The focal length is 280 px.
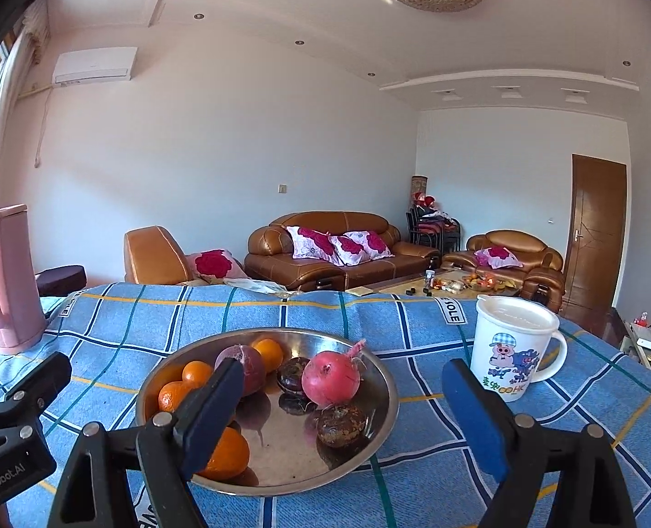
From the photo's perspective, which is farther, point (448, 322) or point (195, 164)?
point (195, 164)

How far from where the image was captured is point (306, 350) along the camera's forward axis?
0.323 meters

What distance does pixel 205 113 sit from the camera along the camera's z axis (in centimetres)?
221.4

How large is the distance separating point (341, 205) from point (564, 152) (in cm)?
331.5

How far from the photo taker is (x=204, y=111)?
219.9cm

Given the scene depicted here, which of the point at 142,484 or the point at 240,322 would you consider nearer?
the point at 142,484

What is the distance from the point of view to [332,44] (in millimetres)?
2482

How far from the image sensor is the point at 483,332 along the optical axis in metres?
0.249

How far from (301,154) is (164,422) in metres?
3.217

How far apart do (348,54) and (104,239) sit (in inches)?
128.38

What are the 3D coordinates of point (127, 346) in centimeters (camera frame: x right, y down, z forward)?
(-27.5, 10.6, 30.2)

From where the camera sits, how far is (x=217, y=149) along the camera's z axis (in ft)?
7.818

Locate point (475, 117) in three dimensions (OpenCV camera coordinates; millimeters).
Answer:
(2306, -2385, 3539)

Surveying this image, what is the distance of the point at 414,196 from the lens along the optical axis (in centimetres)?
410.6

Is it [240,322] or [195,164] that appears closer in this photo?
[240,322]

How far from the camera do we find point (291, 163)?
2940 mm

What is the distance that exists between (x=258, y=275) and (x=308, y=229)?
66.5cm

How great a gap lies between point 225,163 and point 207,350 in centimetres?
256.0

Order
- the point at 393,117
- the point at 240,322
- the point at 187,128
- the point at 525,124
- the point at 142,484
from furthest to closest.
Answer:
the point at 393,117 → the point at 525,124 → the point at 187,128 → the point at 240,322 → the point at 142,484

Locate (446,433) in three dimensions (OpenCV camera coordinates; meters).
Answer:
(0.106, 0.148, 0.197)

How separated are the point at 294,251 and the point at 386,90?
3016 mm

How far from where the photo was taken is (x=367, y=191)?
12.238ft

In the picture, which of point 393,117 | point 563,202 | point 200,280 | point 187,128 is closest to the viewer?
point 200,280
